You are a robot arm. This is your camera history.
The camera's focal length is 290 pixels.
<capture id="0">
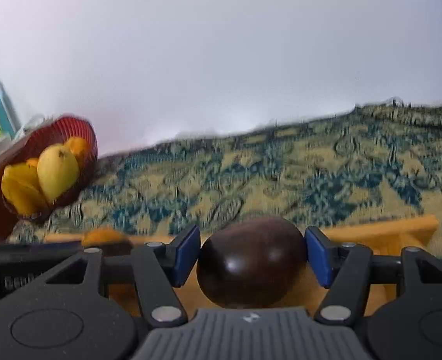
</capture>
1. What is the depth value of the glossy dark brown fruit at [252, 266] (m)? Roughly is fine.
0.11
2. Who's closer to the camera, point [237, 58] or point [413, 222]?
point [413, 222]
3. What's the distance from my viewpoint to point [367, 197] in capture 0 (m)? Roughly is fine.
0.24
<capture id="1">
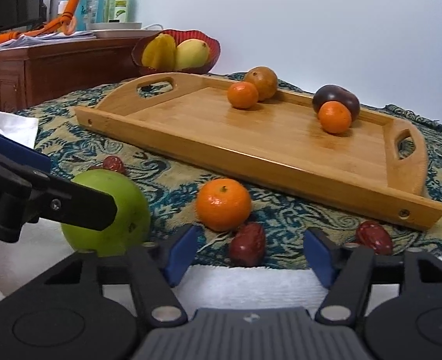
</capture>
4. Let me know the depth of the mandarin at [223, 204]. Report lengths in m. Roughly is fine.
0.18
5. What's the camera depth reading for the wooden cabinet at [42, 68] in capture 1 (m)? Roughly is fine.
0.49
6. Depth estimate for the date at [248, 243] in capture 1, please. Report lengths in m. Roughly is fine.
0.17
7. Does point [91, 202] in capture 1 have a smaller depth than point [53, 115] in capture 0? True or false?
true
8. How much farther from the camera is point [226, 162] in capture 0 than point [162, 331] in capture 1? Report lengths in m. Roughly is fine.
0.33
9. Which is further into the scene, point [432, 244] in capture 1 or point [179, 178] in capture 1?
point [179, 178] in capture 1
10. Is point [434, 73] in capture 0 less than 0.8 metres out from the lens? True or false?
true
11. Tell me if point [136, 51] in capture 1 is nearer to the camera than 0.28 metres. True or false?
false
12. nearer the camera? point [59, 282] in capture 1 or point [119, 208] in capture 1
point [59, 282] in capture 1
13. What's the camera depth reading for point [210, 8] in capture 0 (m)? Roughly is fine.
0.45
